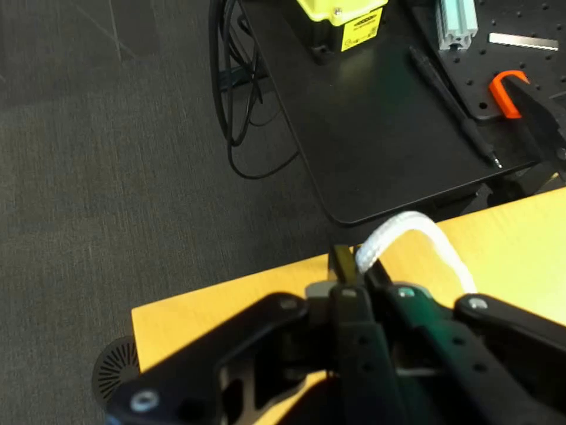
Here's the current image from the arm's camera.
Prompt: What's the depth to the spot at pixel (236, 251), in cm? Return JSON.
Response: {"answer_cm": 129.5}

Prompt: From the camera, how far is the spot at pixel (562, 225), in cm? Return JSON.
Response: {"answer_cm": 34.8}

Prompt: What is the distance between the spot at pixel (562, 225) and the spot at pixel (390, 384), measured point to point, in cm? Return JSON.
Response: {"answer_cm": 33.3}

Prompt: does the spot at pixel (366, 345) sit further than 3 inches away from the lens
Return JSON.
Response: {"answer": true}

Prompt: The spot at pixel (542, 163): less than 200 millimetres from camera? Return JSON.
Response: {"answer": false}

